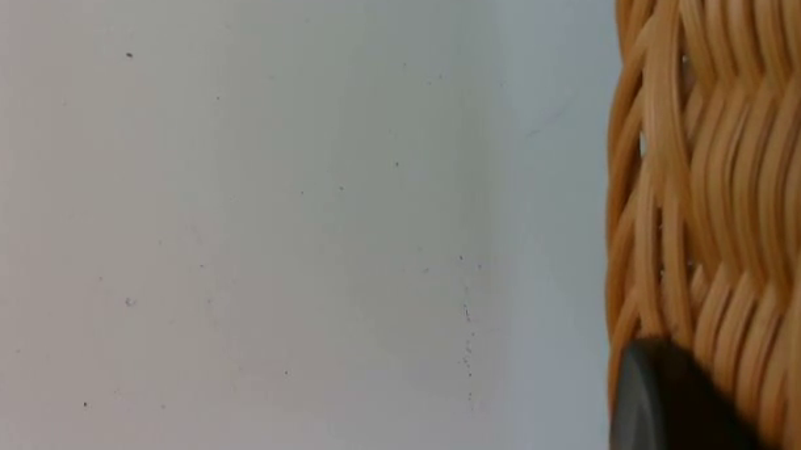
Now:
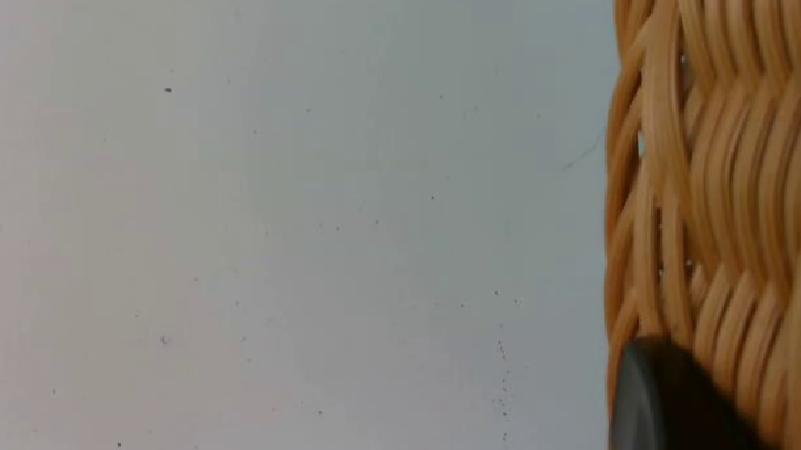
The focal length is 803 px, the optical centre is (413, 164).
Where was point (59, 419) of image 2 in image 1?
[25, 380]
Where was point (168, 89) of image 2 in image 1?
[128, 54]
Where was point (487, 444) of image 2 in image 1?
[452, 403]
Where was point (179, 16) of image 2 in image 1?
out of view
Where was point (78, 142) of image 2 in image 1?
[39, 107]
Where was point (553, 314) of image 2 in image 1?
[516, 278]
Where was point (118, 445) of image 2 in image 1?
[85, 405]
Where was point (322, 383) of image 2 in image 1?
[287, 345]
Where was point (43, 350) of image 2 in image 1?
[8, 313]
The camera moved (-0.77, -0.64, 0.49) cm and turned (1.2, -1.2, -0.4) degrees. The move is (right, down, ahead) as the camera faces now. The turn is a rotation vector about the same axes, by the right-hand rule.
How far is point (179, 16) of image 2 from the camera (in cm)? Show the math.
In image 1: out of view, so can't triangulate
Depth by eye ≈ 27.7 cm
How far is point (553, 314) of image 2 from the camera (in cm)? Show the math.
In image 1: (516, 278)
Lens distortion: small
Corrected for the turn = (516, 278) rotated by (-1.2, 1.2, 0.4) degrees = (533, 296)
Shift in x = 533 − 553 = -20 px
Pixels from centre = 533 − 413 = 120 px
Depth = (focal length × move right − pixels from centre × move ahead) ÷ shift = (803 × (-0.77) − 120 × 0.49) ÷ (-20) = (-618.31 − 58.8) ÷ (-20) = -677.11 ÷ (-20) = 33.9 cm
